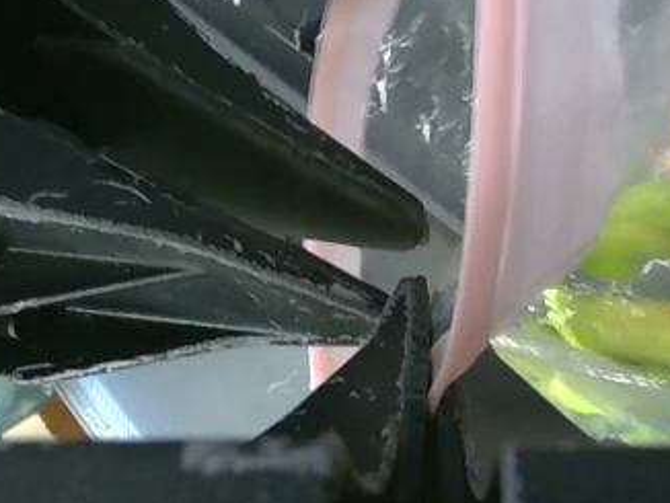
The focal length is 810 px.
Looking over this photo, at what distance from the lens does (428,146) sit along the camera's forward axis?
41.0cm

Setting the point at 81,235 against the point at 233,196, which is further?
the point at 233,196

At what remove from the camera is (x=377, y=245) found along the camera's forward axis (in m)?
0.16

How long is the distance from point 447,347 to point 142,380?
2.422 feet

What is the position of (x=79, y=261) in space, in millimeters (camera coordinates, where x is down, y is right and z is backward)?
(1, -44, -147)

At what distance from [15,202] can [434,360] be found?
6.4 cm

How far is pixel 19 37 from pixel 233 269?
0.177 ft

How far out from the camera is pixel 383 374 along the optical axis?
10.0cm

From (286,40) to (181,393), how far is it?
1.264ft

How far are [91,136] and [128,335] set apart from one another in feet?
0.13

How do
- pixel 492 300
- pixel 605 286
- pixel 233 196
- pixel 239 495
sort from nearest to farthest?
pixel 239 495
pixel 492 300
pixel 233 196
pixel 605 286

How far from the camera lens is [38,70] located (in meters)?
0.14

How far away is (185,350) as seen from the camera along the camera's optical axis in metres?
0.16

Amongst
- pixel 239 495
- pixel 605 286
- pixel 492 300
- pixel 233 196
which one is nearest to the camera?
pixel 239 495

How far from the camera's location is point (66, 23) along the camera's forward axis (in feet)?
0.44

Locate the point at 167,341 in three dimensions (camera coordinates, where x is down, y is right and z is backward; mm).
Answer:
(17, -32, -162)

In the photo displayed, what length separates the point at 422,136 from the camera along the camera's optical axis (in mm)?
412

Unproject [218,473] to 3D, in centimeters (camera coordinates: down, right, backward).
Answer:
(0.9, -0.5, -3.6)

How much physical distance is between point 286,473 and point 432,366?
0.227 feet

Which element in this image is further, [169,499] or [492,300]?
[492,300]

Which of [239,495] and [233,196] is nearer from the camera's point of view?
[239,495]

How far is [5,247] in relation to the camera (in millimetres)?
151

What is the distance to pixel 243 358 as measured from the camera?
25.14 inches
